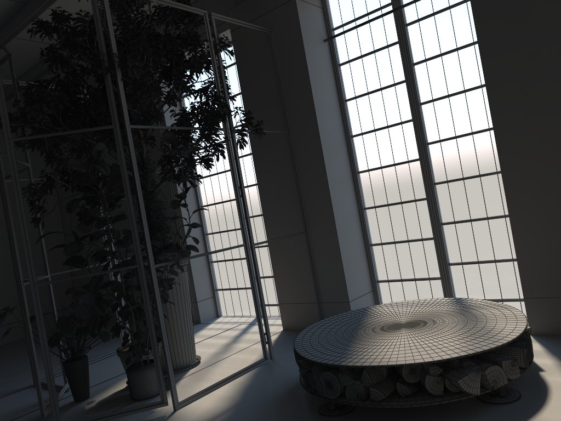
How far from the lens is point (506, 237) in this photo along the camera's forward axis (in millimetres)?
4655

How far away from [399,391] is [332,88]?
3564 millimetres

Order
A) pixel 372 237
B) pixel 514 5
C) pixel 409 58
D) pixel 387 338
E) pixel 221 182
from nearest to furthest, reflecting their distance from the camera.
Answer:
pixel 387 338 < pixel 514 5 < pixel 409 58 < pixel 372 237 < pixel 221 182

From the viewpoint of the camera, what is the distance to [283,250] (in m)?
5.66

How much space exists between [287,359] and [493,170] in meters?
2.67

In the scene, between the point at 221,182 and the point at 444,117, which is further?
the point at 221,182

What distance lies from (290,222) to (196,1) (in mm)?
3255

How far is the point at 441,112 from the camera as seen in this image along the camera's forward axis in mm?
4916

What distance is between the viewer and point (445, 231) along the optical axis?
5.02 m

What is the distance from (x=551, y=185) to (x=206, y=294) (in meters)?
4.88

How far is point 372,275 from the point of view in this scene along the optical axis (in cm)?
557

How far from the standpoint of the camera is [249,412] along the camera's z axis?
3495 mm

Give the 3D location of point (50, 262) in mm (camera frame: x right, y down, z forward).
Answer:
(-4263, 960, 9012)

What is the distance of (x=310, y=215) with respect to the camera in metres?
5.37

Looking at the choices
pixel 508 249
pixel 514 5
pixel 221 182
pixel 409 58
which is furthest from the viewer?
pixel 221 182

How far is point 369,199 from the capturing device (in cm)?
553

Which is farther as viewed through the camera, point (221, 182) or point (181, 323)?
point (221, 182)

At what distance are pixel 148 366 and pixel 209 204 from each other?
3332 mm

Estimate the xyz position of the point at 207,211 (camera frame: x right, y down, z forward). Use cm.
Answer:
(-109, 1, 725)

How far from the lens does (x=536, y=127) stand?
12.7 ft

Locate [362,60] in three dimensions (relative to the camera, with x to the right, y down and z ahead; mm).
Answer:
(916, -1665, 5398)

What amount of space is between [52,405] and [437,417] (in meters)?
2.72

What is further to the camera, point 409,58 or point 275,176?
point 275,176
